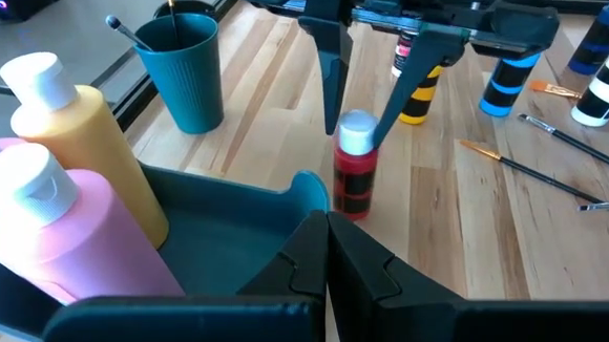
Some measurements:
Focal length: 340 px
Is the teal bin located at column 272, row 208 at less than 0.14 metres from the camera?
no
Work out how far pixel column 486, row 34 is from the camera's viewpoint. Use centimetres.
19.1 centimetres
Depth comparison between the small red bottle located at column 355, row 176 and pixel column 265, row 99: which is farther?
pixel column 265, row 99
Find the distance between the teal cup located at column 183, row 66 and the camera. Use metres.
0.308 metres
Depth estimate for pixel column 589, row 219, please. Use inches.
11.6 inches
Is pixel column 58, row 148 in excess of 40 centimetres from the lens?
no
